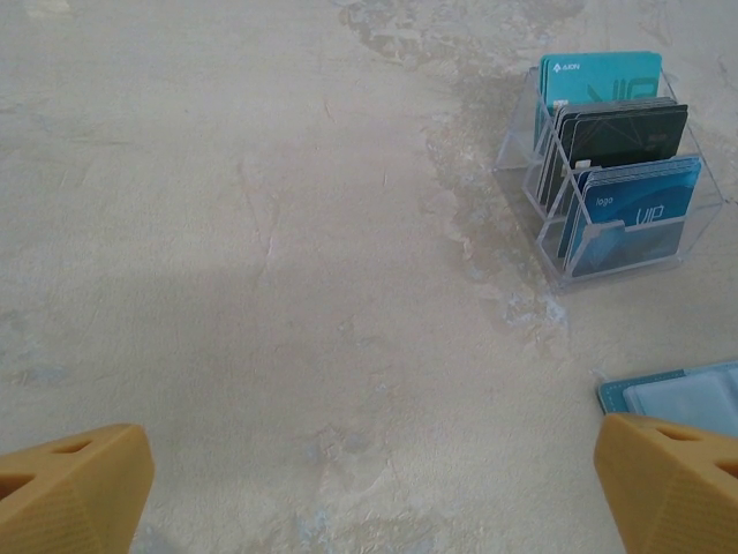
How far above or below the gripper's pointing line is the teal credit card at (597, 75) in the wrist camera image? Report lengths in centimetres. Digits only. Count down as positive.
-6.2
How far away from the fingertips is the holder at (672, 237)? Report lengths in centimetres. Digits only.
27.3
how far is the teal credit card at (597, 75) off the gripper centerline, left or right? Report lengths in centimetres. Digits only. Count right as positive.
13.7
